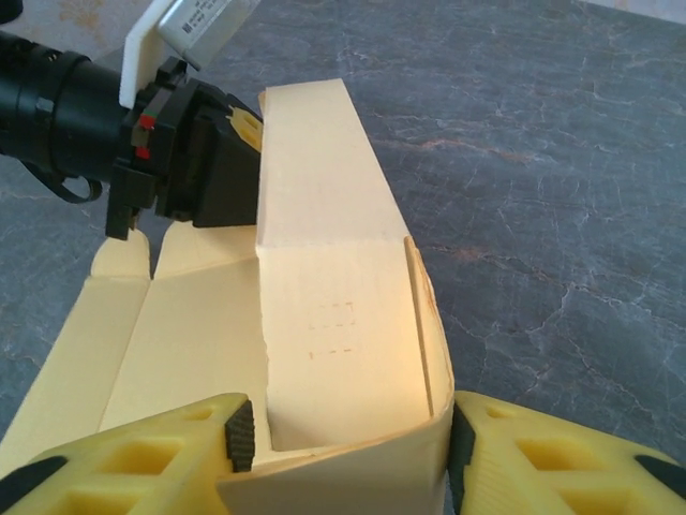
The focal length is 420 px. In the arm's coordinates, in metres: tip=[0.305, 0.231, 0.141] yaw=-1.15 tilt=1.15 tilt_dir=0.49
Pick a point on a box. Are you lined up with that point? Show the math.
Box: pixel (323, 310)
Spot straight below the gripper: (349, 411)
Gap right in the image ~ -0.004 m
Gap up in the image ~ 0.018 m
Image right, in the arm's axes = (cos(yaw), sin(yaw)) = (cos(-1.15), sin(-1.15)) = (0.408, -0.913)
Image up, in the arm's axes = (-sin(yaw), cos(yaw)) = (0.913, 0.408)
Move = gap right * image right + gap up * image up = -0.004 * (0.408, -0.913) + 0.018 * (0.913, 0.408) = (0.015, 0.011) m
Target = tip + move = (0.305, 0.231) + (0.015, 0.011) = (0.320, 0.242) m
Distance to move = sqrt(0.015**2 + 0.011**2) = 0.019 m
Lined up (within 0.02 m)? 0.019 < 0.02, so yes
